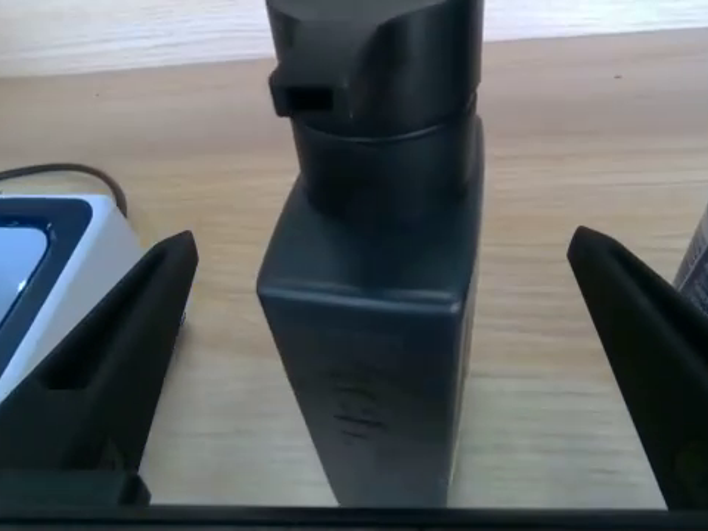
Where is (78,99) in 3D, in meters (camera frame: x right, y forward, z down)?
(-0.230, 0.395, -0.139)

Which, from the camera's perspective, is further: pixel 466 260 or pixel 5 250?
pixel 5 250

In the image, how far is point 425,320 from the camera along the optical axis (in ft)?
0.242

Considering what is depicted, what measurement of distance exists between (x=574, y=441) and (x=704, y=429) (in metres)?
0.099

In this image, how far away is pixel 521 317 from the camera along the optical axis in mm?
205

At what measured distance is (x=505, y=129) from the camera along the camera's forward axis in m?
0.313

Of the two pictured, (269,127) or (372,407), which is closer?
(372,407)

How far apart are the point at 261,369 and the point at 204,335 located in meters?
0.035

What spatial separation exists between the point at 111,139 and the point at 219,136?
84 millimetres

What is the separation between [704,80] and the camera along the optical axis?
12.85 inches

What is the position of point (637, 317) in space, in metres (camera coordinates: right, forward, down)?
(0.055, 0.093, 0.010)

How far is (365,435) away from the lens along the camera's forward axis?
0.105m

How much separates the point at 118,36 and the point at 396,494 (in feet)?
1.328

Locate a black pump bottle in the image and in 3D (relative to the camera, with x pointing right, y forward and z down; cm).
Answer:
(375, 354), at (0.4, 8.2, 1.5)

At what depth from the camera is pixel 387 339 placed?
0.079 meters

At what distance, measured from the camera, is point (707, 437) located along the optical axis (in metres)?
0.074

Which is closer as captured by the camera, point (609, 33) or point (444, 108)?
point (444, 108)

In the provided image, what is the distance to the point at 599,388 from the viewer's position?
0.179m
